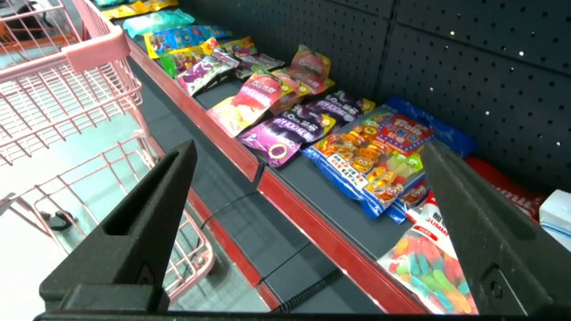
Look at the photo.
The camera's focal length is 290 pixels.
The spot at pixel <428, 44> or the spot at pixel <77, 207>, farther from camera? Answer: the spot at pixel <77, 207>
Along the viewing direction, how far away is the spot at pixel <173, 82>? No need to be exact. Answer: approximately 71 cm
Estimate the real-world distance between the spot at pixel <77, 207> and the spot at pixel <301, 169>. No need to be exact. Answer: approximately 102 cm
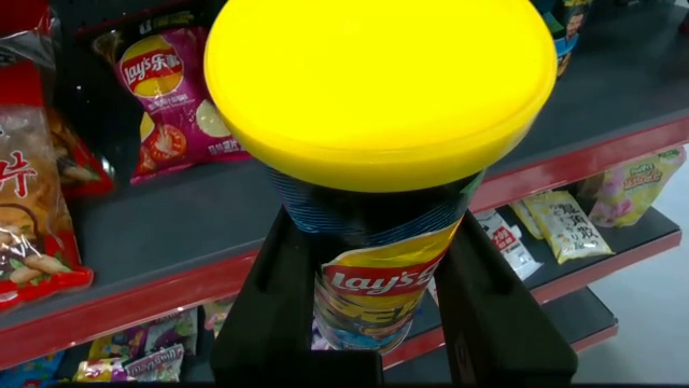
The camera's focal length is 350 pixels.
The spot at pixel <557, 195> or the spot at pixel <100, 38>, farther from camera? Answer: the spot at pixel <557, 195>
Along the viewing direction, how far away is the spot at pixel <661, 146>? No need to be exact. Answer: approximately 45 cm
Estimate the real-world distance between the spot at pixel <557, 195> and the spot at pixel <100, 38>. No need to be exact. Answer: approximately 99 cm
